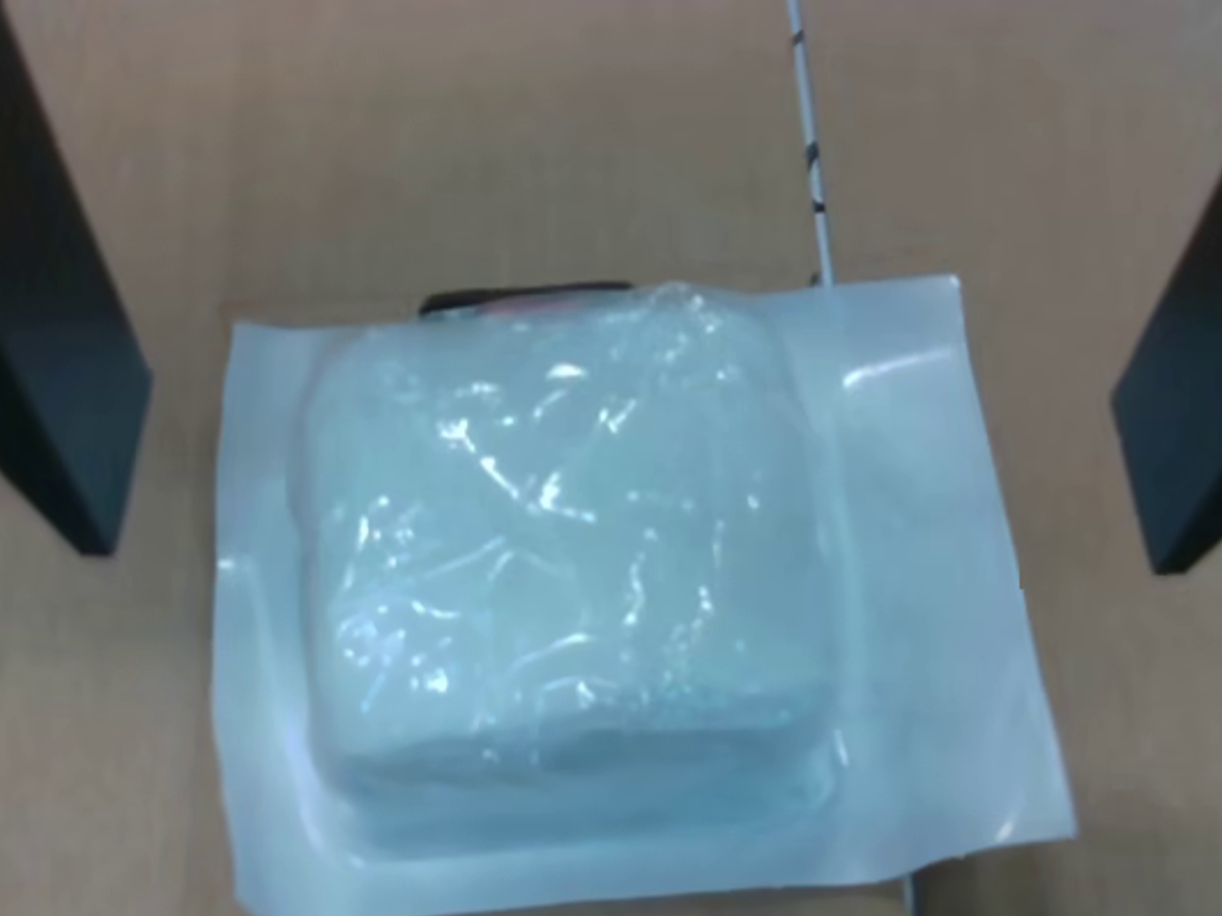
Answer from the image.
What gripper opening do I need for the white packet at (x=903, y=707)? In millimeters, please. 61 millimeters
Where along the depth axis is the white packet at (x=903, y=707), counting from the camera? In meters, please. 0.153 meters
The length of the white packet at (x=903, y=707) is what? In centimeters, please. 9.0 centimeters
